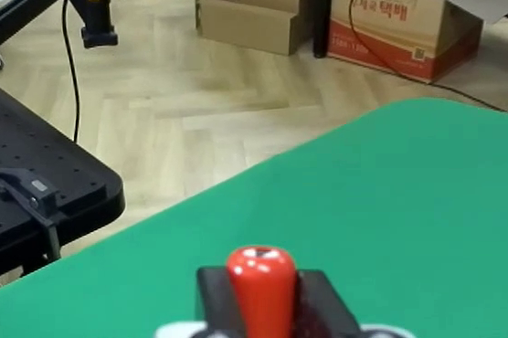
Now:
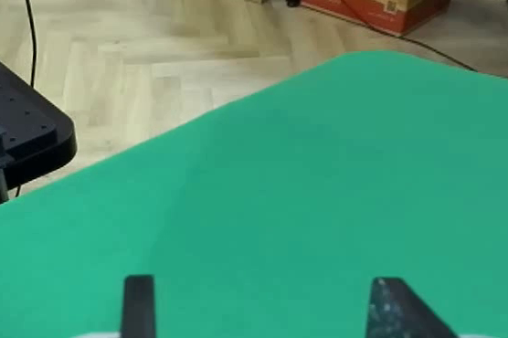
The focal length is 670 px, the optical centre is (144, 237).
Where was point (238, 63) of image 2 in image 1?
[268, 114]
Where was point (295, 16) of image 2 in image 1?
[323, 67]
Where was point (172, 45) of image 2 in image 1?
[201, 99]
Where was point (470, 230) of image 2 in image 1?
out of view
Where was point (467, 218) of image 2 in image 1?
out of view
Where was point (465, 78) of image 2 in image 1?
out of view
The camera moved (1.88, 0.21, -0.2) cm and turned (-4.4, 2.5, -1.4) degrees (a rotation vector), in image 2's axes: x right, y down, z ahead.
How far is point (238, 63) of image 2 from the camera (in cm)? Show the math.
Match in image 1: (268, 114)
Lens distortion: small
With the camera's turn undone = (268, 114) rotated by (4.4, -2.5, 1.4) degrees = (243, 64)
Parallax in x = 243 - 238 = 5 px, too small to triangulate
Depth: about 228.4 cm
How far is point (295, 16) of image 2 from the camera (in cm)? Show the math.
Match in image 1: (323, 67)
Lens distortion: small
With the camera's turn undone = (323, 67) rotated by (4.4, -2.5, 1.4) degrees = (300, 17)
Parallax in x = 300 - 295 = 5 px, too small to triangulate
Depth: about 252.1 cm
